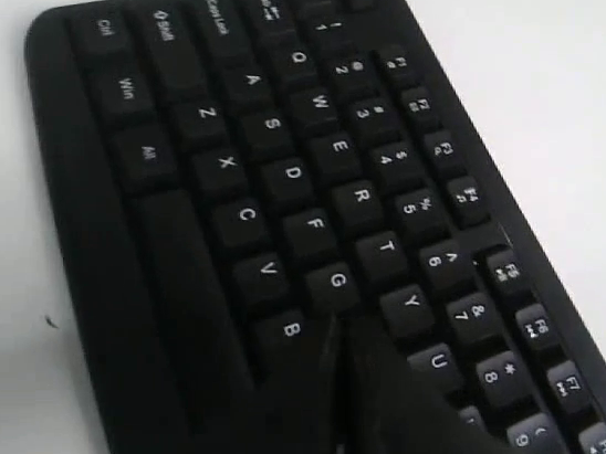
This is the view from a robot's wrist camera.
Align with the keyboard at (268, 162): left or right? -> It's left for the keyboard at (268, 162).
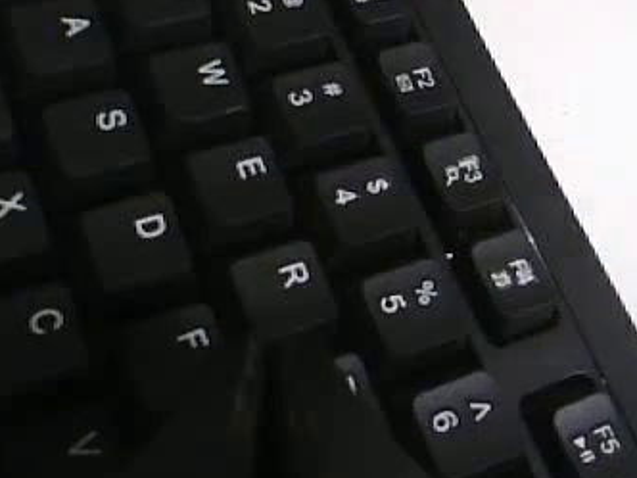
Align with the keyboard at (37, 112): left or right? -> It's left for the keyboard at (37, 112).
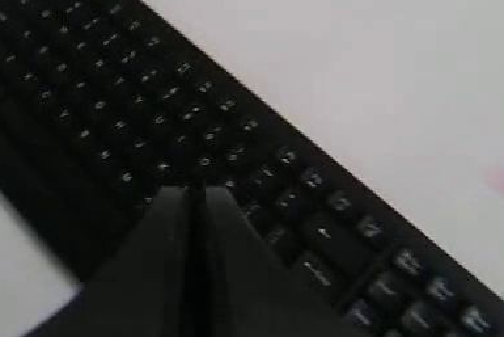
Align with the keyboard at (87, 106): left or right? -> It's left for the keyboard at (87, 106).
